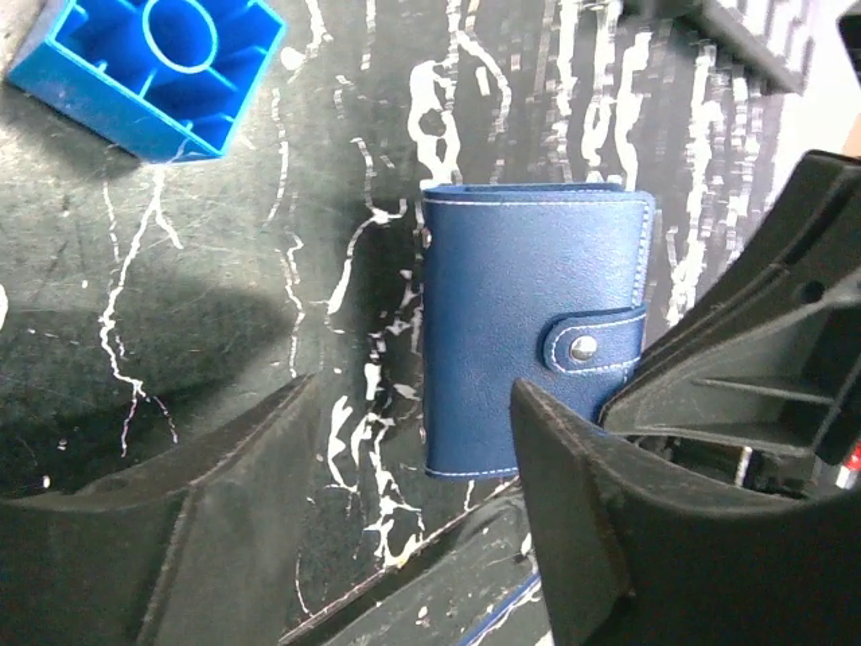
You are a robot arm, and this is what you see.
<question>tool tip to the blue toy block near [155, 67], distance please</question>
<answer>I estimate 97 mm.</answer>
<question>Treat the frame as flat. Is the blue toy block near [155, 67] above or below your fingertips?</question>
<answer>In the frame, the blue toy block near [155, 67] is above the fingertips.</answer>
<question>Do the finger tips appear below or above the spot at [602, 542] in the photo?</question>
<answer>The finger tips appear above the spot at [602, 542] in the photo.</answer>
